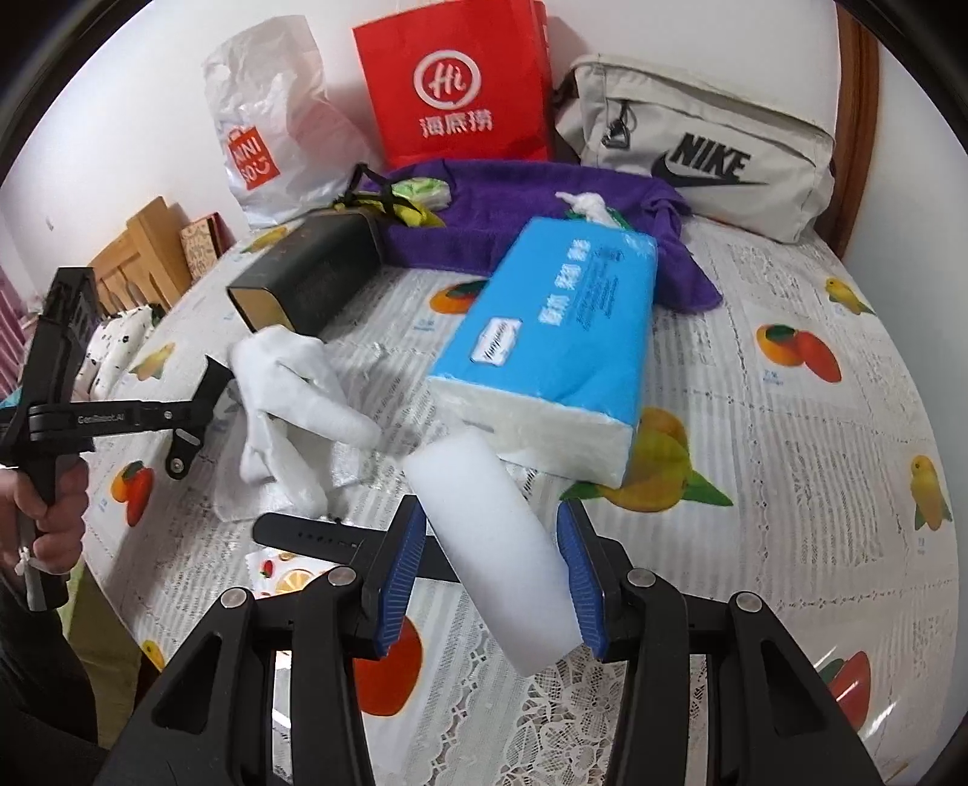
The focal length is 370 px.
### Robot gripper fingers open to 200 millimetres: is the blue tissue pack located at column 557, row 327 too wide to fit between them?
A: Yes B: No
B: No

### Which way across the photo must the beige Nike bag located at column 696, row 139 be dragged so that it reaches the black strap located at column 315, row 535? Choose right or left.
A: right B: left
B: left

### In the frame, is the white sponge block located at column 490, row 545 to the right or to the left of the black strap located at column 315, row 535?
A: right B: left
A: right

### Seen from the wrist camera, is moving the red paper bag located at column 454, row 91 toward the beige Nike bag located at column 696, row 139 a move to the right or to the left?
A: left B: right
B: right

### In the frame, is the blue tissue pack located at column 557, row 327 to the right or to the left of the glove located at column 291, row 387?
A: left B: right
B: right

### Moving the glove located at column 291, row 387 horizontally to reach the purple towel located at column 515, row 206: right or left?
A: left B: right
B: right

